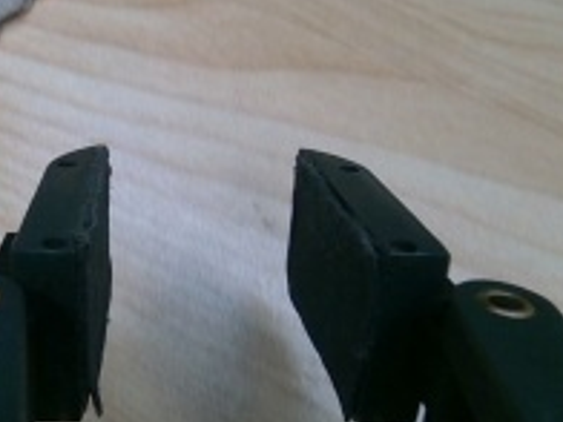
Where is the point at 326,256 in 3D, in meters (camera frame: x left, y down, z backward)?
(-0.005, 0.006, -0.085)

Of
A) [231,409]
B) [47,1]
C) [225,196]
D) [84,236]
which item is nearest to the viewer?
[84,236]

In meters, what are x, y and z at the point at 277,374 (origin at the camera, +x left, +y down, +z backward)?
(0.001, 0.030, -0.119)

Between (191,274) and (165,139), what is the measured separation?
0.110 ft

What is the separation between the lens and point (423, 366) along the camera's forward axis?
0.08 m

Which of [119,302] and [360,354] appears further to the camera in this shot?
[119,302]

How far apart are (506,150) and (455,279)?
0.04 m

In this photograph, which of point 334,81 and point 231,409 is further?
point 334,81

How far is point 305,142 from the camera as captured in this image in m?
0.14

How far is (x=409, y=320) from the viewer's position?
0.245 feet

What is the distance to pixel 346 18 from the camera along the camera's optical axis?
166 millimetres

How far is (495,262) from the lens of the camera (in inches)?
5.39

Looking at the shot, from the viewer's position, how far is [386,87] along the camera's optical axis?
0.16 metres

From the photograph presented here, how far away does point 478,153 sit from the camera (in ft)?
0.49

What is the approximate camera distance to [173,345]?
118 millimetres

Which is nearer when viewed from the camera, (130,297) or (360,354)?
(360,354)

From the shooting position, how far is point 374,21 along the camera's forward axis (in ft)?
0.55

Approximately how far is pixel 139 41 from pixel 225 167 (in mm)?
43

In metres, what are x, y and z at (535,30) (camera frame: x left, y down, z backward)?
(-0.063, -0.046, -0.171)

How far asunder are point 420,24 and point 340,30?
2.1 cm

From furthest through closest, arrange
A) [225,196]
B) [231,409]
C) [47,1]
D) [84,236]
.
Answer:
[47,1]
[225,196]
[231,409]
[84,236]

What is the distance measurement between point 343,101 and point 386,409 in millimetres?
88

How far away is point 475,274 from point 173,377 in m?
0.06
